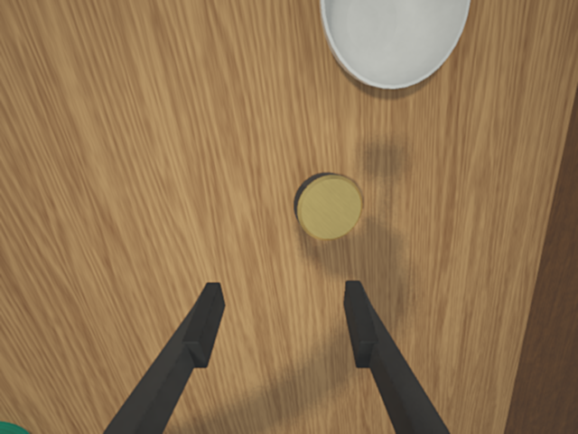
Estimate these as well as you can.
How far is the bowl at pixel 392,37 from me, looking through this camera? Roughly is fine. Write numbers in words.
=> Twelve inches.
How far is the can at pixel 327,205 from me, looking through this camera? Roughly is fine. Write numbers in words.
=> Twelve inches.
How far is the surface at 29,387 from me, looking through this camera? Roughly is fine. Write numbers in words.
=> Fourteen inches.
How far is the surface at 162,143 from me, looking through this camera? Roughly is fine. Write numbers in words.
=> Eleven inches.
How far is the surface at 198,98 from me, looking through this camera? Roughly is fine. Write numbers in words.
=> Eleven inches.
How far is the surface at 378,243 from me, looking through this camera? Roughly is fine. Write numbers in words.
=> Fifteen inches.
Distance of the surface at 378,243 relative to the can at pixel 327,205? Roughly is fine. Write numbers in words.
=> Five inches.
Find the distance between the surface at 144,295 and the camera. Roughly is fine. Write numbers in words.
=> Thirteen inches.
